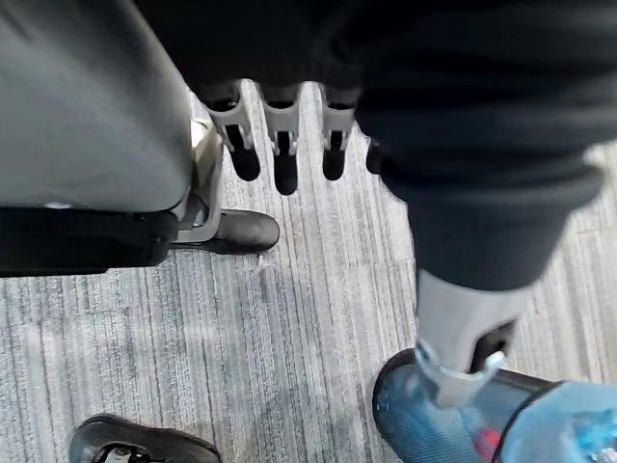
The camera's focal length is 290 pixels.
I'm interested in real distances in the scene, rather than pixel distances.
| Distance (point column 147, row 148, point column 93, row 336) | 0.41 meters |
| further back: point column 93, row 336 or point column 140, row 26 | Point column 93, row 336 |
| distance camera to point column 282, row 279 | 0.45 meters |
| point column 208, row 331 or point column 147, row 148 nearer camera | Point column 147, row 148 |
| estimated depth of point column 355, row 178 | 0.51 meters |
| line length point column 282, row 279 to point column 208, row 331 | 0.13 meters |
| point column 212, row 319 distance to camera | 0.42 meters |
